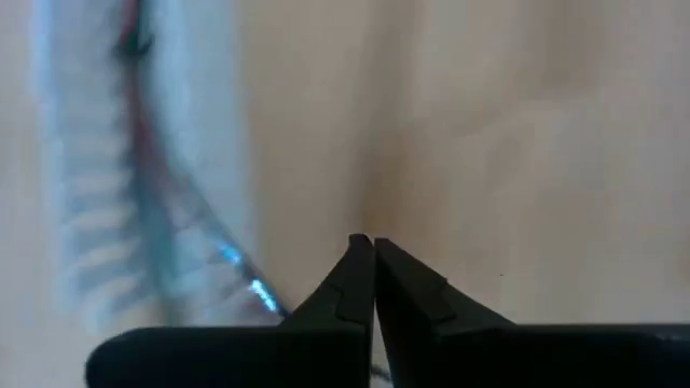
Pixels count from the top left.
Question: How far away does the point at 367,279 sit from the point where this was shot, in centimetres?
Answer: It's about 7.5 centimetres away.

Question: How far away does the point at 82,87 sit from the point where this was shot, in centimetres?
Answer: It's about 16.4 centimetres away.

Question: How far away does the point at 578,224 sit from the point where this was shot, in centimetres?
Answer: It's about 14.3 centimetres away.

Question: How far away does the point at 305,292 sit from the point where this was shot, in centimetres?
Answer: It's about 15.6 centimetres away.

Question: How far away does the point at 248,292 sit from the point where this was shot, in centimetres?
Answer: It's about 15.9 centimetres away.

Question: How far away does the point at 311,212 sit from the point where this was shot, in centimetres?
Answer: It's about 15.5 centimetres away.

